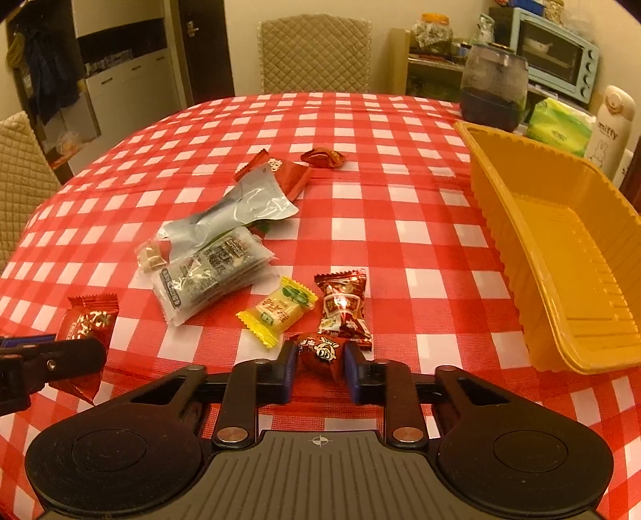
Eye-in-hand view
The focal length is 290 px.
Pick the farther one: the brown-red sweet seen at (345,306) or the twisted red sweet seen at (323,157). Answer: The twisted red sweet.
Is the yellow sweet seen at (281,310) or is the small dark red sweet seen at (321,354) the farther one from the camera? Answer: The yellow sweet.
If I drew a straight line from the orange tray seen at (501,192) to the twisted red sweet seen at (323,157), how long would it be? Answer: 19.2cm.
